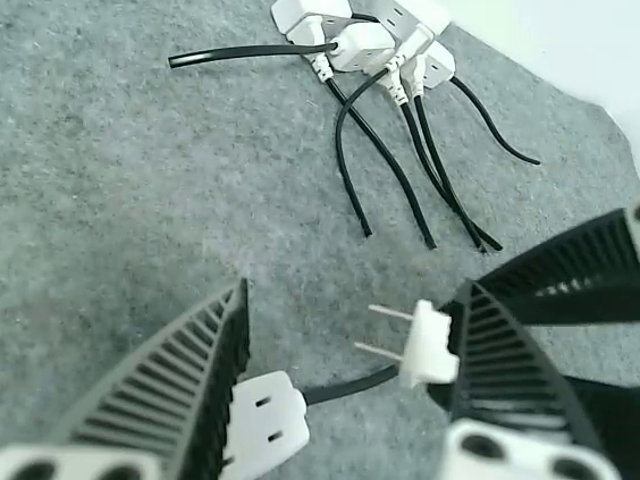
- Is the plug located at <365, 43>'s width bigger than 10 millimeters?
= Yes
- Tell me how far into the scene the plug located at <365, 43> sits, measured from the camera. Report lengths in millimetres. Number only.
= 340
